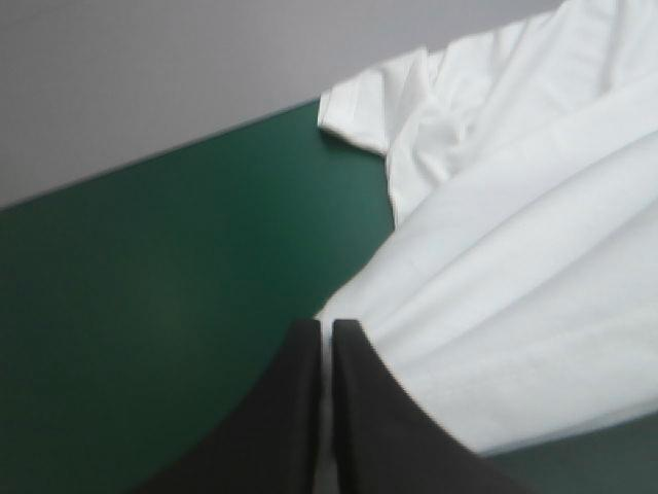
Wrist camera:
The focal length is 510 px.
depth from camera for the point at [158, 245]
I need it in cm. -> 42.1 centimetres
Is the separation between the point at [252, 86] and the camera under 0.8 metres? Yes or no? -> yes
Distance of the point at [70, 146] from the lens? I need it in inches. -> 19.7 inches
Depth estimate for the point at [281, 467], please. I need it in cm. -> 6.3 centimetres
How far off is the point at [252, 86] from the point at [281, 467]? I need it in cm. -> 45.4 centimetres
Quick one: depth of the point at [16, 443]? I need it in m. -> 0.362 metres
